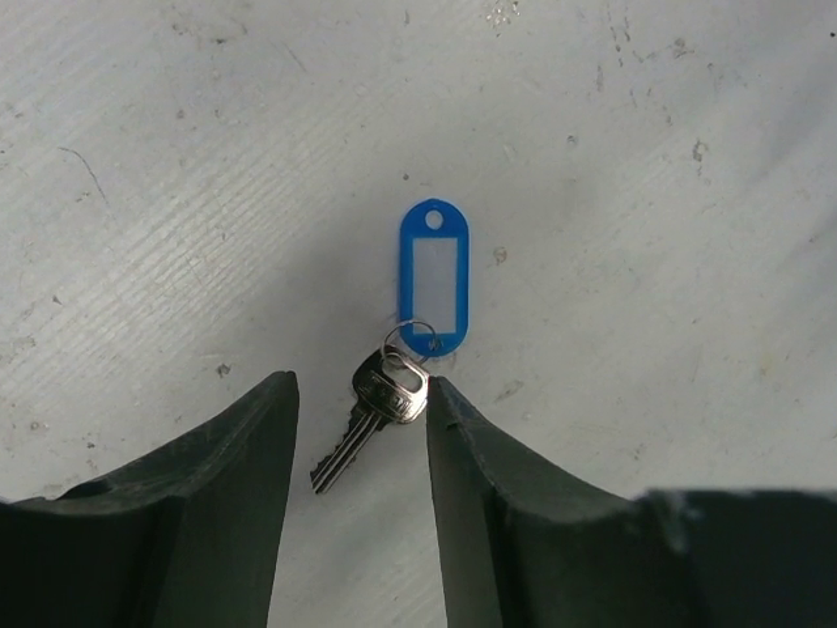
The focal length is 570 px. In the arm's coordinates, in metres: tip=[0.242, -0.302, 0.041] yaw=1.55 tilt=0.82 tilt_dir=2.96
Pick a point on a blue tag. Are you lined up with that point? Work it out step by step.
Blue tag: at (434, 225)
Spot straight below the gripper: (348, 366)
Offset right in the picture ≈ 0.027 m
Offset up in the picture ≈ 0.045 m
Picture right, in the arm's axes = (cos(yaw), sin(yaw)) = (cos(1.55), sin(1.55)) = (0.021, 1.000)
Picture up, in the arm's axes = (-sin(yaw), cos(yaw)) = (-1.000, 0.021)
Move = offset right · picture right + offset up · picture up = 0.027 · (0.021, 1.000) + 0.045 · (-1.000, 0.021) = (-0.044, 0.028) m
Target = tip + move = (0.242, -0.302) + (-0.044, 0.028) = (0.198, -0.274) m
Distance to move = √((-0.044)² + 0.028²) = 0.052 m
Lined up (within 0.02 m)? 0.052 ≥ 0.02, so no
